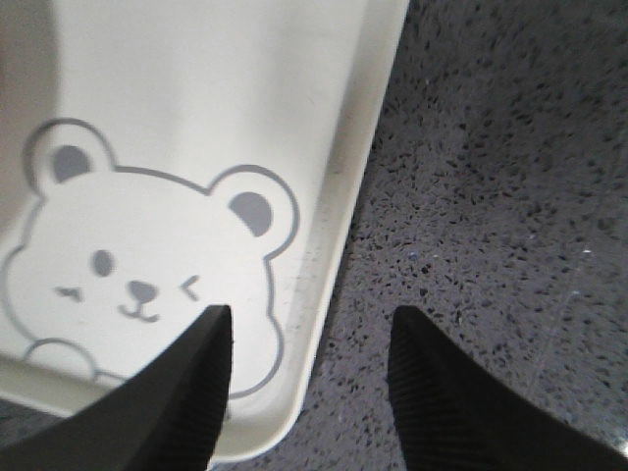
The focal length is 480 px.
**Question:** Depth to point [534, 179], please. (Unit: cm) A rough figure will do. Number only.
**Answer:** 17

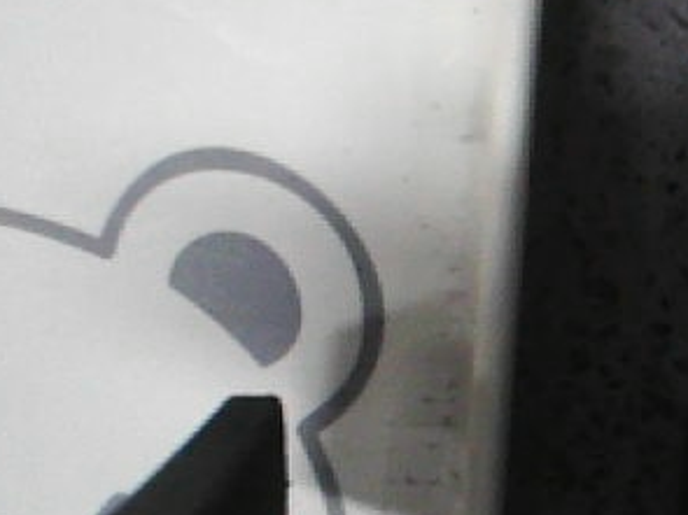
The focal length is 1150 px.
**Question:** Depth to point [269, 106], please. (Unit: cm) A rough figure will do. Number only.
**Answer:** 13

